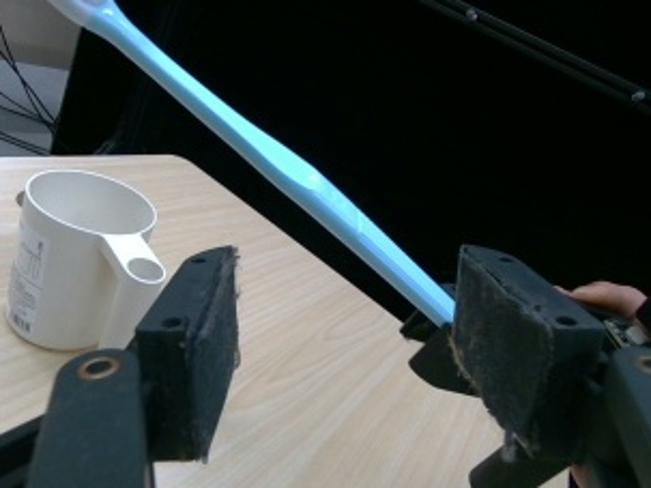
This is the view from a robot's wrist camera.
Can you see the toothbrush? True or false?
true

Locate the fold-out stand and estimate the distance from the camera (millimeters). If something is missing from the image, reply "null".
null

Does pixel (x=200, y=446) fall at a range of less than 200 millimeters from the camera? True or false?
true

What's the 3D distance pixel (x=185, y=439) to pixel (x=82, y=329)? A rough figure will do.
The segment joining pixel (x=185, y=439) and pixel (x=82, y=329) has a length of 256 millimeters.

